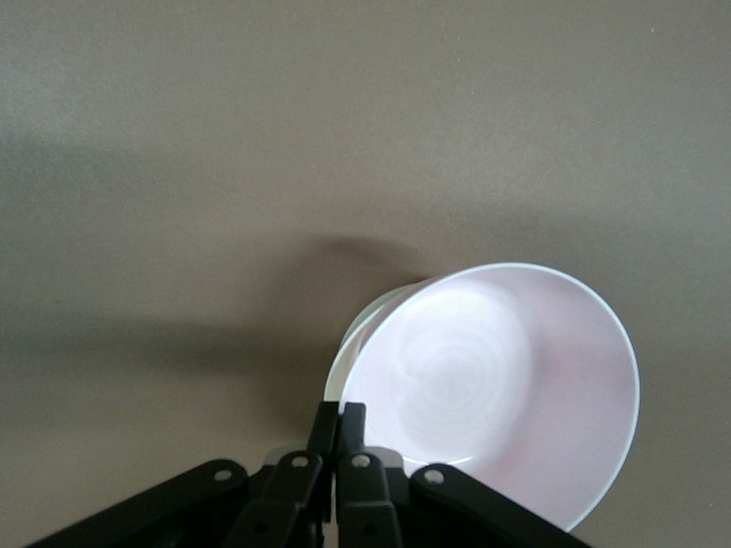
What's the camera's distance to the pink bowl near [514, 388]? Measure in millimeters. 211 mm
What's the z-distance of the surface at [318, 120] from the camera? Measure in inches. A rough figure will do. 8 in
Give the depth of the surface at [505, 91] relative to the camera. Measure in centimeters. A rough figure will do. 23 cm
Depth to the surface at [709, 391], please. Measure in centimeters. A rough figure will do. 29 cm
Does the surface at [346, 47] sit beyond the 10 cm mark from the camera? Yes
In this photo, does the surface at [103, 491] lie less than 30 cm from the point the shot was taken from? Yes
